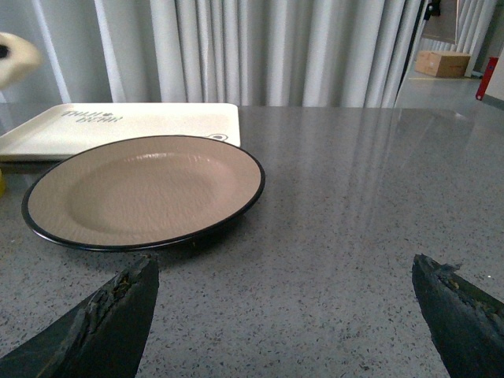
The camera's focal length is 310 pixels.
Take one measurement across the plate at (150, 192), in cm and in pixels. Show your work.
Real size ~ 20.9 cm
Edge pixels: (22, 209), (264, 177)
Apparent size = sqrt((264 - 22)**2 + (209 - 177)**2) = 244 px
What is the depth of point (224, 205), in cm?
28.4
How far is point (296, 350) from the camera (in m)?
0.20
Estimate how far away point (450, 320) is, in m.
0.08
